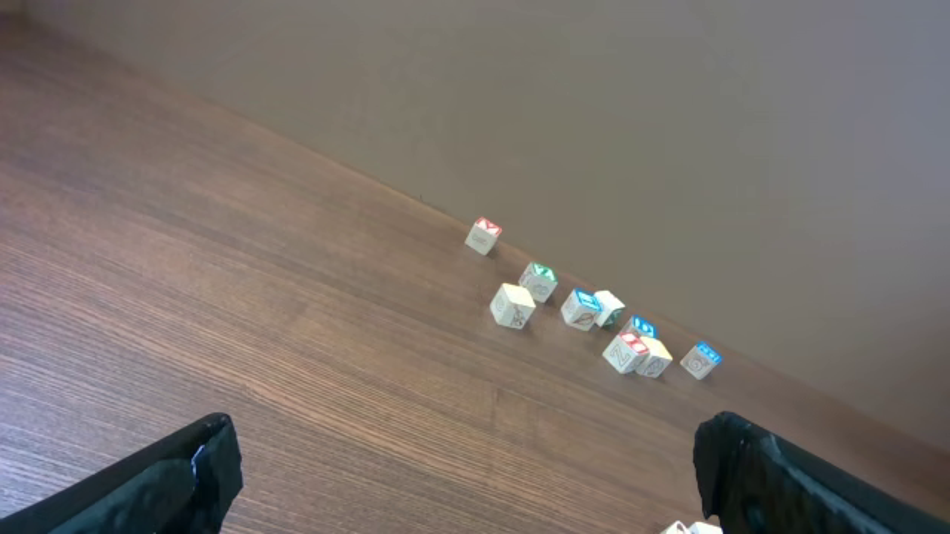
So the gripper opens to 2 cm. Is the animal cube at column 512, row 304 narrow enough for it? True or false?
Answer: False
what's the camera-frame offset from the airplane cube at column 486, row 230 to the animal cube at column 512, row 304 (left/right, up/down, forward/back)? Answer in centimetres.
Answer: right: 2, down: 8, back: 11
